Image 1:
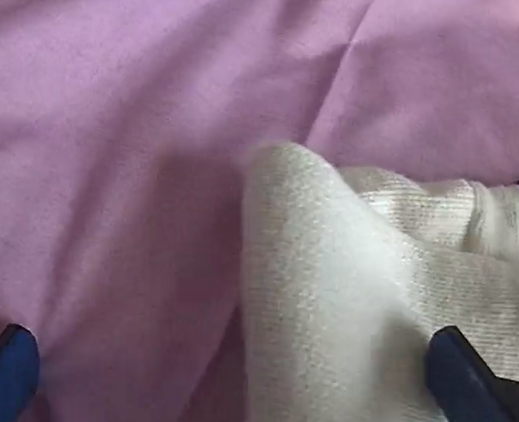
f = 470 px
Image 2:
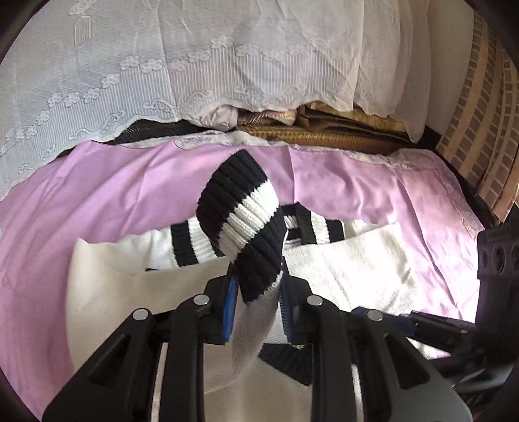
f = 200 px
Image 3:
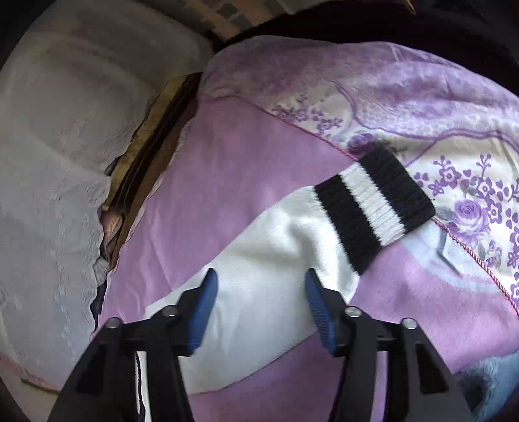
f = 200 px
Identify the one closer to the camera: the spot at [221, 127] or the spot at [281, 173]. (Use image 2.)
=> Comparing the spot at [221, 127] and the spot at [281, 173], the smaller distance from the camera belongs to the spot at [281, 173].
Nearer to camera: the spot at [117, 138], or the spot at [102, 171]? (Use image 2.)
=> The spot at [117, 138] and the spot at [102, 171] differ in depth, and the closer of them is the spot at [102, 171].
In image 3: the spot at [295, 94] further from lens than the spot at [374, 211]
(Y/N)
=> Y
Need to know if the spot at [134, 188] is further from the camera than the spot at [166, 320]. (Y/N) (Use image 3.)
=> Y
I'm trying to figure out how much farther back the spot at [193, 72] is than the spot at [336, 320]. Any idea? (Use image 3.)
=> The front-to-back separation from the spot at [336, 320] back to the spot at [193, 72] is 35.2 centimetres.
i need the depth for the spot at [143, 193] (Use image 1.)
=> The distance from the camera to the spot at [143, 193] is 12.3 centimetres.
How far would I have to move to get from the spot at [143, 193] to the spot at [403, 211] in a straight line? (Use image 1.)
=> Measured point to point, the spot at [143, 193] and the spot at [403, 211] are 7.4 centimetres apart.
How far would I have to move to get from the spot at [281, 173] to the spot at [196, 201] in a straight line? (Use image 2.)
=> Between the spot at [281, 173] and the spot at [196, 201], the distance is 14.5 centimetres.
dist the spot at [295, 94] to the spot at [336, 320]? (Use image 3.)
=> The distance from the spot at [295, 94] to the spot at [336, 320] is 20.0 centimetres.
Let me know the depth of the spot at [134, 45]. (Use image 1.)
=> Seen from the camera, the spot at [134, 45] lies at a depth of 15.2 centimetres.
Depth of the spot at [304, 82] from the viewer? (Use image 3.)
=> Looking through the camera, the spot at [304, 82] is about 18.0 centimetres away.
